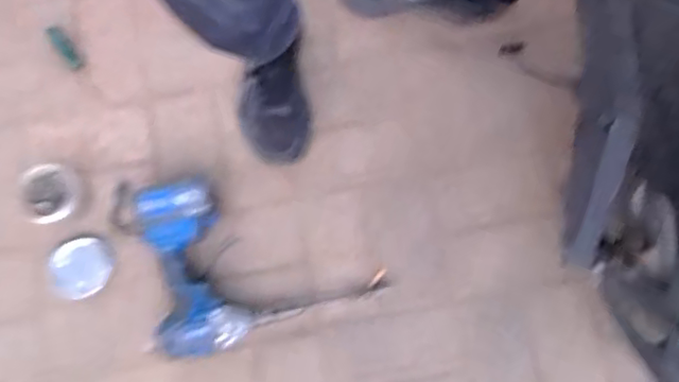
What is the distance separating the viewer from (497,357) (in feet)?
2.829

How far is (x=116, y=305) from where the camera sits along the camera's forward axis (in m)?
0.915

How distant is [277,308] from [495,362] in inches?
12.64

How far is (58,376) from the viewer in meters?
0.901

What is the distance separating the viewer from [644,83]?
24.34 inches

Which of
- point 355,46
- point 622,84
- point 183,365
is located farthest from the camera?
point 355,46

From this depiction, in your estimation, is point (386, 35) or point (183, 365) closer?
point (183, 365)

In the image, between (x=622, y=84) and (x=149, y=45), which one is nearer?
(x=622, y=84)

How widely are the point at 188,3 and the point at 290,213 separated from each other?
332mm

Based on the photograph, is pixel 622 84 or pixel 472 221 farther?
pixel 472 221

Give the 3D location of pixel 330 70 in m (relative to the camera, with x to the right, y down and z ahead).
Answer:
(-0.013, -0.191, 0.989)

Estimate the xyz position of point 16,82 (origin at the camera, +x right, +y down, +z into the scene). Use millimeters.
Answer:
(-508, -171, 1010)

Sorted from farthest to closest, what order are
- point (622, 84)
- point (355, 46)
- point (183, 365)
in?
point (355, 46)
point (183, 365)
point (622, 84)

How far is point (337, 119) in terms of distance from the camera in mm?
974

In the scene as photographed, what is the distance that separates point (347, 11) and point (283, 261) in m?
0.411

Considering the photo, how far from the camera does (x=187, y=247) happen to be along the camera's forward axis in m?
0.903

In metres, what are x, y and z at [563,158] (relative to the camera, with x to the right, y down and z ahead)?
(0.340, -0.049, 0.919)

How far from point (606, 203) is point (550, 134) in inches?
10.28

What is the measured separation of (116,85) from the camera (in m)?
0.987

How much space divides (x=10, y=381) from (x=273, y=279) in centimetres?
40.1

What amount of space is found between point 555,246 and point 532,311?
0.101 metres

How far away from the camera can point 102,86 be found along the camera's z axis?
0.986 metres

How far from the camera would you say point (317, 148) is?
3.163 ft
